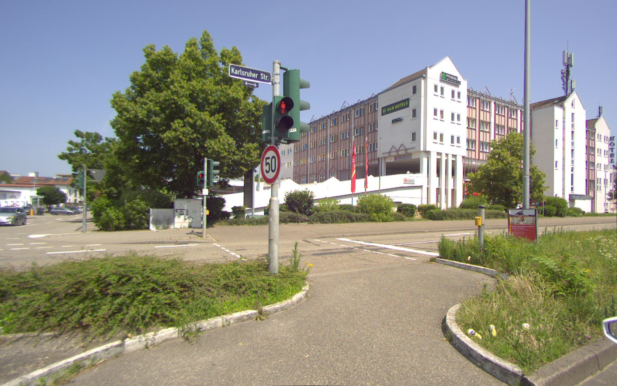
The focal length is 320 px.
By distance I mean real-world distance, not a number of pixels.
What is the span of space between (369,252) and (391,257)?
4.07 feet

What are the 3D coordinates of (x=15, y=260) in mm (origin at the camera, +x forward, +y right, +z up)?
(8278, -7738, -1628)

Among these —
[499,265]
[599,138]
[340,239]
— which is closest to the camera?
[499,265]

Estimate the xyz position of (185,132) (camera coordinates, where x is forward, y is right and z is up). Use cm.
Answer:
(1499, -593, 287)

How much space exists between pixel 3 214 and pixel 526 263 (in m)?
34.3

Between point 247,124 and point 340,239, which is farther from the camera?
point 247,124

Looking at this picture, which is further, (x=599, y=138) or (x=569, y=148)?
(x=599, y=138)

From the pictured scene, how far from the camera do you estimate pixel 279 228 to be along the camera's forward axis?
17.0 metres

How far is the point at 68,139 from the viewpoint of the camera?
34.4m

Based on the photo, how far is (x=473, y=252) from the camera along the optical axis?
7.42m

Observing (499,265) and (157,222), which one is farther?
(157,222)

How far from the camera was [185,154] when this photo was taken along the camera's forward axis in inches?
608

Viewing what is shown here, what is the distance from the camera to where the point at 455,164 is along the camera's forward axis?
42174mm

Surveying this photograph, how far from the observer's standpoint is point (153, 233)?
556 inches

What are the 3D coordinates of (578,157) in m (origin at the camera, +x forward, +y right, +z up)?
(54.46, 46.02, 6.23)

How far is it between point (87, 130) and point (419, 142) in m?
38.8

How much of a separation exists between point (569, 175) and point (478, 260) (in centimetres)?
6043

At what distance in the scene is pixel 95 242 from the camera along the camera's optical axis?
12.6 m

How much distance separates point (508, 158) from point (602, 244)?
94.5 feet

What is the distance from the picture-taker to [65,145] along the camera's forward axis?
112 feet

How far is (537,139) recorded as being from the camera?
50517 mm

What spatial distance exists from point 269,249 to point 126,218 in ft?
35.9

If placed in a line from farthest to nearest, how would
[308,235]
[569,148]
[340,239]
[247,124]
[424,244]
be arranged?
[569,148] > [247,124] > [308,235] > [340,239] > [424,244]
